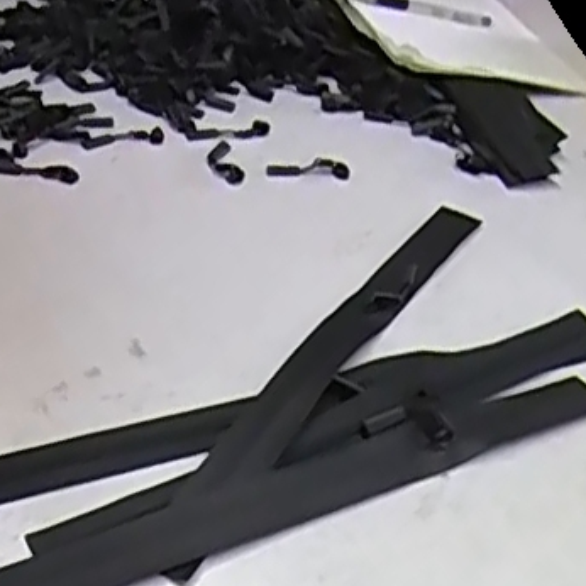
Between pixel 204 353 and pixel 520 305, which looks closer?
pixel 204 353

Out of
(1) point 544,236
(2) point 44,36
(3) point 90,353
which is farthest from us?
(2) point 44,36

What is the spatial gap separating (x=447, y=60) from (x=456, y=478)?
0.417 metres

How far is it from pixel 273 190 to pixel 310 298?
0.131 meters

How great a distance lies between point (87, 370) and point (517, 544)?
23.6 centimetres

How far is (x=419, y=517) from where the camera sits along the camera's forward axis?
453mm

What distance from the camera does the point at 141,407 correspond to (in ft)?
1.609

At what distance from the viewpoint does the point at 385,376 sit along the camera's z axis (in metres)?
0.514

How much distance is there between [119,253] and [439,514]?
0.254 meters

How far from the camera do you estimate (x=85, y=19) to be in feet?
2.711

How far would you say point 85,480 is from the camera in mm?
448

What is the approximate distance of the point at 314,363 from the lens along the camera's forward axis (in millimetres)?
519

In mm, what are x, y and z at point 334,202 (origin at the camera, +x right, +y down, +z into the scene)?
(28, -62, 662)

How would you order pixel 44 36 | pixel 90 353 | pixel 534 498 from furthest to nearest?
pixel 44 36 → pixel 90 353 → pixel 534 498

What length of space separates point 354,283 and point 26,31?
1.335 ft

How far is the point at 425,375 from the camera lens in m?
0.519

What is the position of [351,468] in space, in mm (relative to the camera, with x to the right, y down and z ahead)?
(29, 86, 467)

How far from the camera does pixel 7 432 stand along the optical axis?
0.465 metres

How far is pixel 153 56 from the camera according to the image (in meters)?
0.759

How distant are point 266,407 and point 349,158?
276 mm

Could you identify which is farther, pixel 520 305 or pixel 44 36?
pixel 44 36

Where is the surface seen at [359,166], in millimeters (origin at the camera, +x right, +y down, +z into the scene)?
(48, -91, 701)
